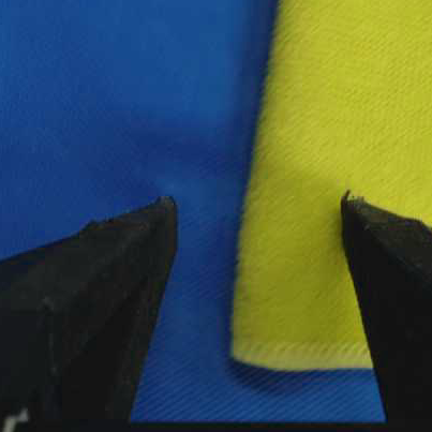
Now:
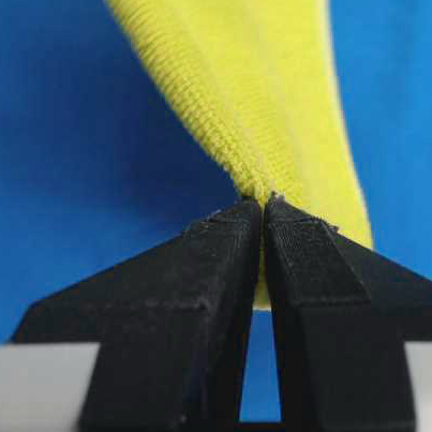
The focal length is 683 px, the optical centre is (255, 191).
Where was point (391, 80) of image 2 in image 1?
out of view
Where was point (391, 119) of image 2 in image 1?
out of view
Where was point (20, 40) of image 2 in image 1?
out of view
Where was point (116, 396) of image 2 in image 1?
on the gripper
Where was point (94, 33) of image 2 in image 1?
out of view
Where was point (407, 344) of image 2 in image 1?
on the gripper
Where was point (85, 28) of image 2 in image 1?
out of view
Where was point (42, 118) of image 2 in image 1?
out of view
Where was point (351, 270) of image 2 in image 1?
on the gripper
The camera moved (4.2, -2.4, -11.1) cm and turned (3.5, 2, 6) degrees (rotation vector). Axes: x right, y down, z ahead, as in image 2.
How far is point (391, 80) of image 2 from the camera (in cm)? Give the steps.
Match in image 1: out of view, so can't triangulate
Depth ≈ 28.6 cm
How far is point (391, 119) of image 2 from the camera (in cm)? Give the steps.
Match in image 1: out of view, so can't triangulate
Depth ≈ 28.5 cm
